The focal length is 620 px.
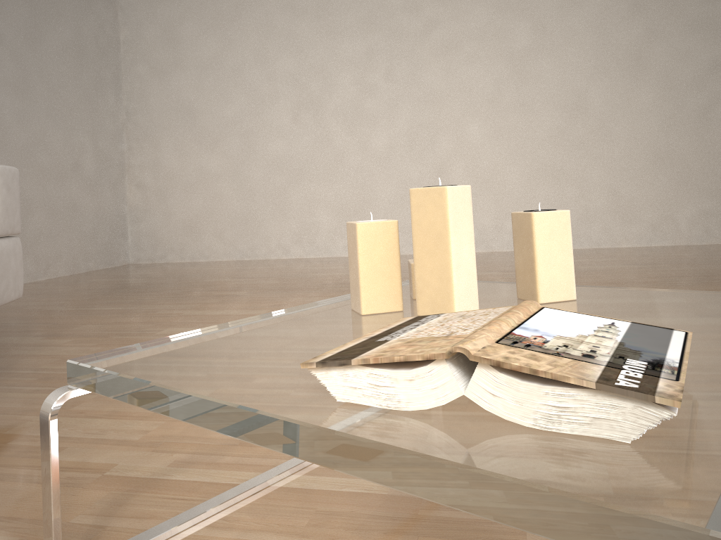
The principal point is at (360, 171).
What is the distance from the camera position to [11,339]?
2.18 metres

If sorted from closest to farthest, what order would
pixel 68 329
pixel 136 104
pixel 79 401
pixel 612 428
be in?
pixel 612 428 → pixel 79 401 → pixel 68 329 → pixel 136 104

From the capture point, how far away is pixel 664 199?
13.4ft

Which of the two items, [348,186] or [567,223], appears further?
[348,186]

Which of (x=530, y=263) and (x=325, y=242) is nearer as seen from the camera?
(x=530, y=263)

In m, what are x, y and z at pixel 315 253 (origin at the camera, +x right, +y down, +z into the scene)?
(-0.34, 0.63, 4.71)

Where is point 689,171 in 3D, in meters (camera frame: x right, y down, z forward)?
(2.17, 0.00, 4.06)

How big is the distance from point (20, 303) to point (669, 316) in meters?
3.17

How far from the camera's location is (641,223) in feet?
13.5

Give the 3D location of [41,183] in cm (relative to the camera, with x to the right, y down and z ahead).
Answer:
(-220, 8, 426)

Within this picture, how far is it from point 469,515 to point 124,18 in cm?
520

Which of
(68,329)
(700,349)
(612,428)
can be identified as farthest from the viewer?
(68,329)

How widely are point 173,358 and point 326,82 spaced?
412cm

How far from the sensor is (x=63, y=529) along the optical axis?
2.73ft

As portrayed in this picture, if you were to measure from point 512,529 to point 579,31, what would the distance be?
4.00 m

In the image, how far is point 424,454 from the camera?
41cm

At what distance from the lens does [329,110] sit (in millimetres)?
4717

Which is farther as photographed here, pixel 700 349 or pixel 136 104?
pixel 136 104

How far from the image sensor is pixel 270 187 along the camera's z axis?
483 centimetres

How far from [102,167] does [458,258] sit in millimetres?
4589

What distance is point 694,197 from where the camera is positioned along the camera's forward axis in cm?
404

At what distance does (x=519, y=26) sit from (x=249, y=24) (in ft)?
6.85

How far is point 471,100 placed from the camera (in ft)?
14.6
